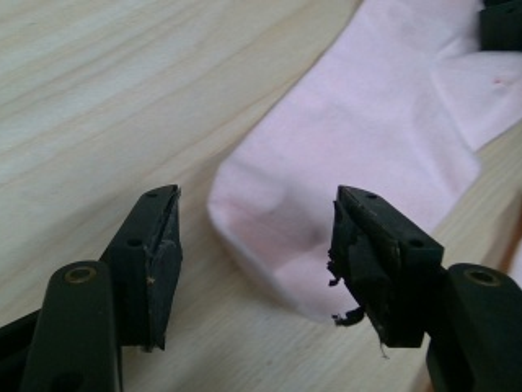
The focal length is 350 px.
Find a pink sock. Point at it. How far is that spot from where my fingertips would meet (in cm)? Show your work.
Where the fingertips would meet: pixel (258, 216), depth ~ 11.2 cm
Pink sock: pixel (379, 126), depth ~ 15.1 cm
Forward = object depth - fingertip depth = 15.1 - 11.2 = 3.9 cm
Right of the fingertips ~ 5.5 cm
Down from the fingertips ~ -3.6 cm
Straight-line distance = sqrt(forward**2 + right**2 + down**2) = sqrt(3.9**2 + 5.5**2 + (-3.6)**2) = 7.6 cm
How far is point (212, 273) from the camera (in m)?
0.119
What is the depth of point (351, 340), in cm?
12.7
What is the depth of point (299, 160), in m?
0.136
